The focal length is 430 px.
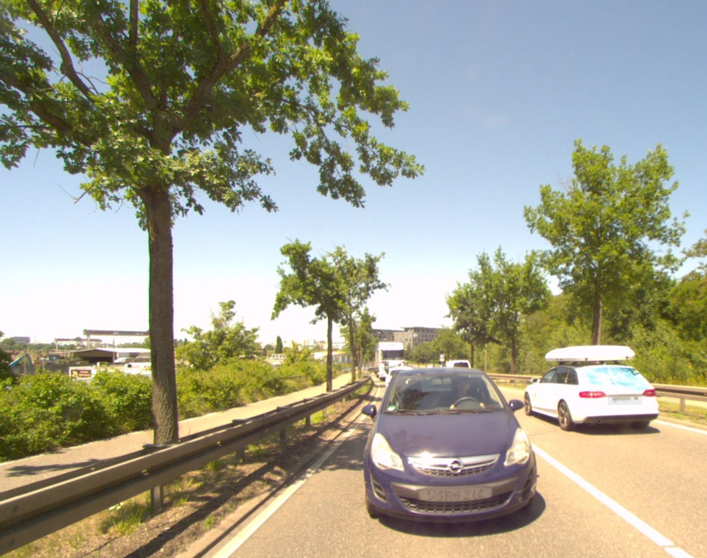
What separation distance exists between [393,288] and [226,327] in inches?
450

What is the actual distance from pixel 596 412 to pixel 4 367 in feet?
53.6

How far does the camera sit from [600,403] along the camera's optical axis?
260 inches

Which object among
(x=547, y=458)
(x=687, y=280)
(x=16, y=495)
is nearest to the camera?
(x=16, y=495)

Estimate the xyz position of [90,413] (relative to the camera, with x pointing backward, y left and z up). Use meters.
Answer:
(-9.60, 5.21, -2.79)

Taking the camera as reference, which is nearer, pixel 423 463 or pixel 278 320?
pixel 423 463

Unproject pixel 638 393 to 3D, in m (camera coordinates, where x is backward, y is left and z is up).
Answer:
(-6.33, -4.78, -1.84)

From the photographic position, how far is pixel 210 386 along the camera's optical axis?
45.9 ft

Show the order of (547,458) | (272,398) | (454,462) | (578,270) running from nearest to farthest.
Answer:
(454,462)
(547,458)
(578,270)
(272,398)

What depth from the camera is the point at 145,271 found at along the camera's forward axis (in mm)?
5865

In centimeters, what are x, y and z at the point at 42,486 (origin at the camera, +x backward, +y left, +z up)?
(-613, 401, -276)

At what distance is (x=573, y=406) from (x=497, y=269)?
2306 cm

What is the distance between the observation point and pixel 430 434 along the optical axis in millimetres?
4006

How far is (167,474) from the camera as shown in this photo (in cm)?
404

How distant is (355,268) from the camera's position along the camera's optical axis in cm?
3010

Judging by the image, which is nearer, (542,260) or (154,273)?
(154,273)

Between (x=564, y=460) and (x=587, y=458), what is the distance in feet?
1.35

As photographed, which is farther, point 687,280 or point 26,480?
point 687,280

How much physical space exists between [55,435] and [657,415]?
10.3 m

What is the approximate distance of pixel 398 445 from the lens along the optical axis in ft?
12.7

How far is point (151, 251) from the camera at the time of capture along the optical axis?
5.89 metres

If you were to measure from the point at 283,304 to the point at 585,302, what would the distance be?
38.5ft

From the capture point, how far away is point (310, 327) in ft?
57.4
